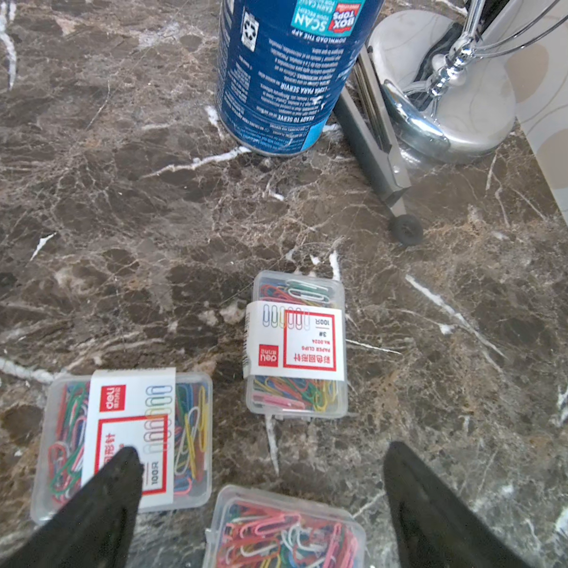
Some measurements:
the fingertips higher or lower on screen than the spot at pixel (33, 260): Lower.
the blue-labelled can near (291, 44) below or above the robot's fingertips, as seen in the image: Above.
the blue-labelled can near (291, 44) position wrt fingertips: 1.2 centimeters to the right, 11.6 centimeters up, 12.7 centimeters forward.
